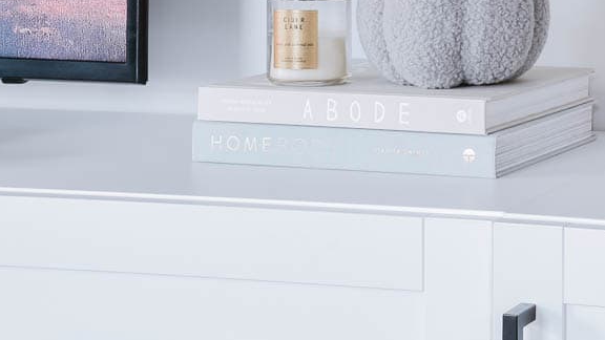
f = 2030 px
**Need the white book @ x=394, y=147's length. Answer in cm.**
31cm.

